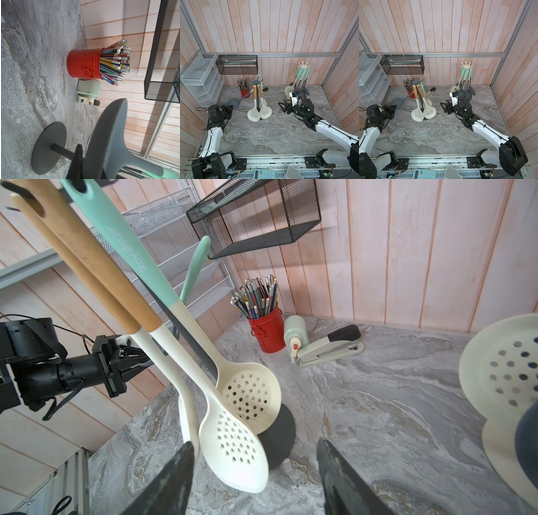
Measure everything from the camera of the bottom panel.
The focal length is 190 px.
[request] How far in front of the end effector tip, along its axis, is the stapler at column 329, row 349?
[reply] Something like 327 mm.
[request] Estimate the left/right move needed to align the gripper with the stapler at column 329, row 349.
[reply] I'd say 162 mm to the right.
